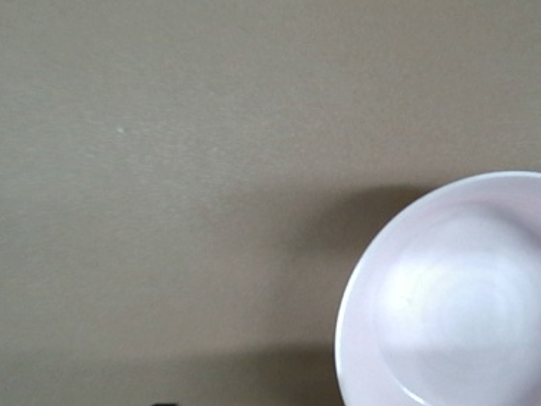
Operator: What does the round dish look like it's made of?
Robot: Glazed ceramic or smooth plastic
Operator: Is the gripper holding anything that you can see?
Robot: No, nothing can be seen held in a gripper here.
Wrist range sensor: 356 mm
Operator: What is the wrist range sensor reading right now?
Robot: 356 mm
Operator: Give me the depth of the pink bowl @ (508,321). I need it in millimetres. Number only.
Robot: 224
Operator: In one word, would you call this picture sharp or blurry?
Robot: Blurry
